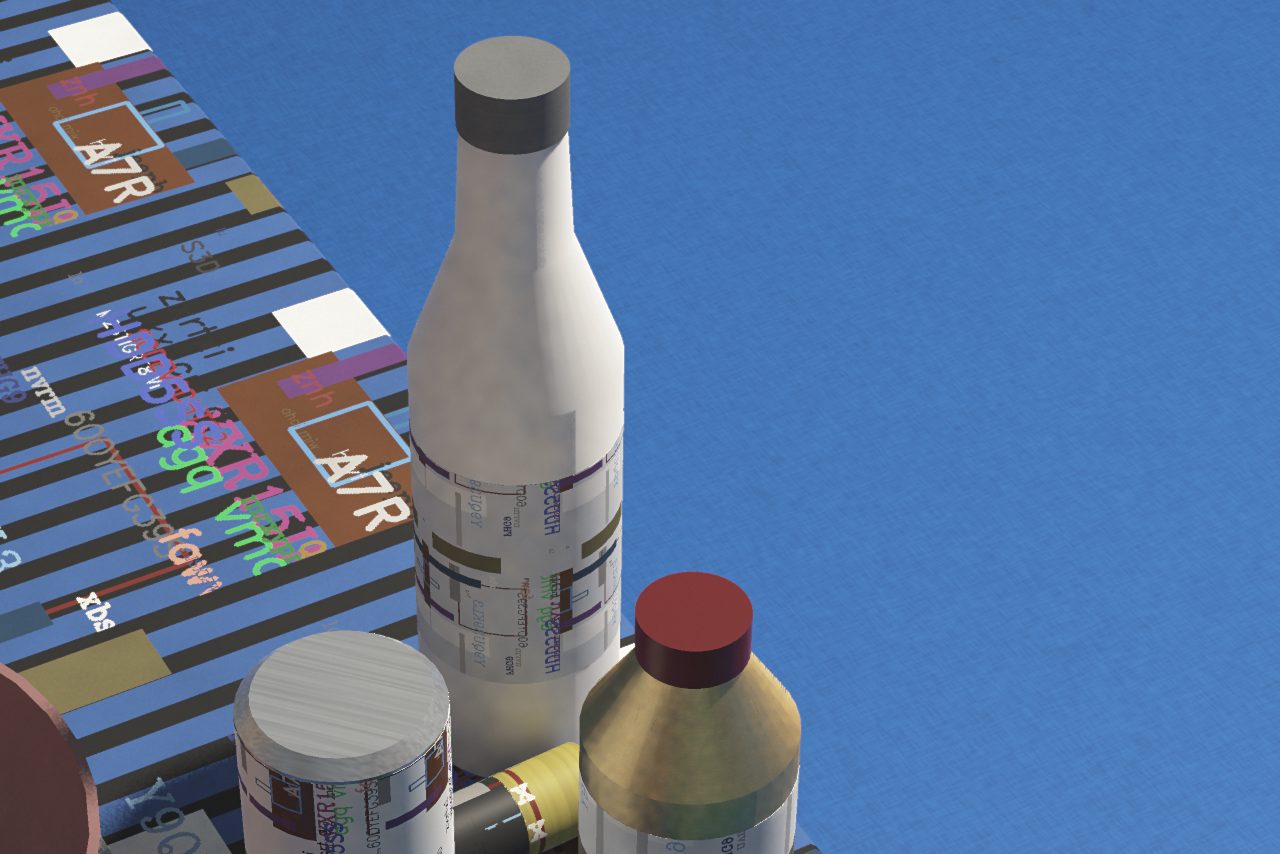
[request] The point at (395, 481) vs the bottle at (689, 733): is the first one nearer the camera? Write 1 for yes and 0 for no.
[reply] 0
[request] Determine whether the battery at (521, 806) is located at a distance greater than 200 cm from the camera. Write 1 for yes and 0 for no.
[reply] 0
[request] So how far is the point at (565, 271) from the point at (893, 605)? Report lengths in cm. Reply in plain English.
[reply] Straight-line distance, the point at (565, 271) to the point at (893, 605): 128.5 cm.
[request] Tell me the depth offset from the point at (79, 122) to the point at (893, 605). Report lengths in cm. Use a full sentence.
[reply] The depth offset of the point at (893, 605) relative to the point at (79, 122) is 90.2 cm.
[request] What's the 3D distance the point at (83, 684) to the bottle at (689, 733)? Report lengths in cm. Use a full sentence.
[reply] A straight line from the point at (83, 684) to the bottle at (689, 733) would be 24.6 cm long.
